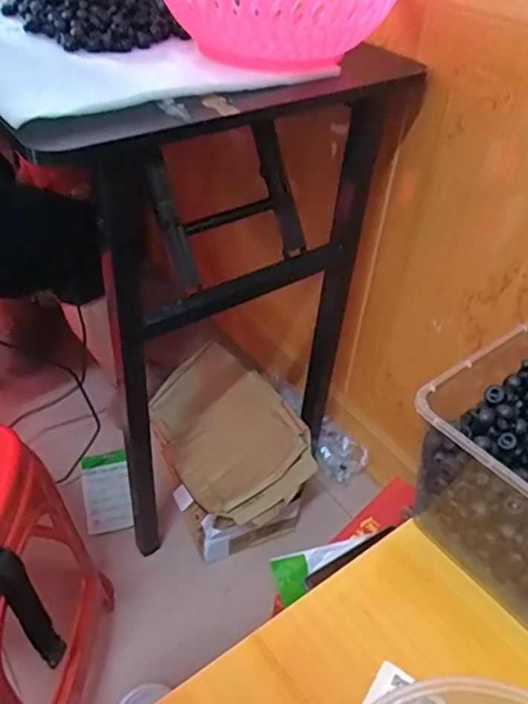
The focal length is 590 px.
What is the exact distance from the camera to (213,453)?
3.399 feet

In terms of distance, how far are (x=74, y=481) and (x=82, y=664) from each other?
0.341 metres

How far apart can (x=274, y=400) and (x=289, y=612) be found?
547 mm

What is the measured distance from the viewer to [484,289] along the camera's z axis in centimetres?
79.8

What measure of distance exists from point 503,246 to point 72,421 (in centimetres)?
75.3

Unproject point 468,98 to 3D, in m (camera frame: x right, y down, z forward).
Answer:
(0.246, -0.306, 0.718)

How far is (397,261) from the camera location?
91.4 centimetres

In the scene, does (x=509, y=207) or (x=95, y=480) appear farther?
(x=95, y=480)

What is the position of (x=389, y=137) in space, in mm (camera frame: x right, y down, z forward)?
(168, -290, 799)

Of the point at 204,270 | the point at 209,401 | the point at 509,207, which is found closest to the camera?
the point at 509,207

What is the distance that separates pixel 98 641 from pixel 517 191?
82.2 cm

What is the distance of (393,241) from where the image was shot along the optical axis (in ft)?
2.974

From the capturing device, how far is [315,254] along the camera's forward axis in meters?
0.847

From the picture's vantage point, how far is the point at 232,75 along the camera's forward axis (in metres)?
0.655

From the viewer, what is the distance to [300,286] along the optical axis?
3.854ft

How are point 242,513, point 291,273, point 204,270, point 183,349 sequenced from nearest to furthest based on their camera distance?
point 291,273 < point 242,513 < point 183,349 < point 204,270

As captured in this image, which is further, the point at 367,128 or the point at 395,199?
the point at 395,199

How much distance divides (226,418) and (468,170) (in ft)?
1.805

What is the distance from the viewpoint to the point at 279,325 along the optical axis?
1255mm

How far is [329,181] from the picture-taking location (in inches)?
31.67

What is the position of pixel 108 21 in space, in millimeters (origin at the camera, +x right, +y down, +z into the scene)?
(-198, -422, 736)

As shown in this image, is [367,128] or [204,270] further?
[204,270]

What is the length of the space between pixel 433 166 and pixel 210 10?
1.168 feet
